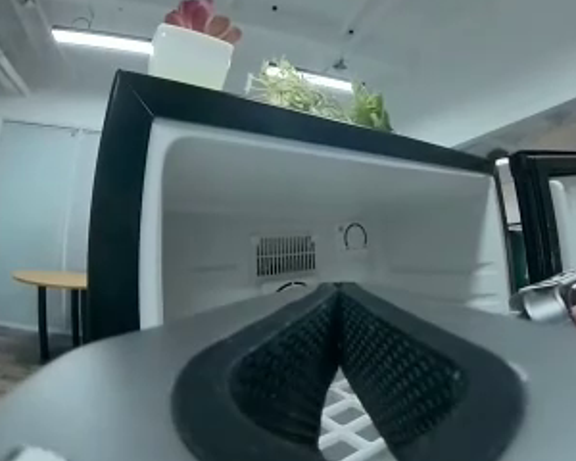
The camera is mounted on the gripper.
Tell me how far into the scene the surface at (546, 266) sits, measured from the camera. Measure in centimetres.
The depth is 27.0cm.

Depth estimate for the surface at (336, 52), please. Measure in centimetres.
Maybe 369.2cm.

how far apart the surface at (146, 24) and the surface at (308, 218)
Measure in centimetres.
Just about 414.9cm.

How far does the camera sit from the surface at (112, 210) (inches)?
Estimated at 4.9in.

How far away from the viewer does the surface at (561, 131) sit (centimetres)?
About 275.9cm.

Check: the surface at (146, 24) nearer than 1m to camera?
No

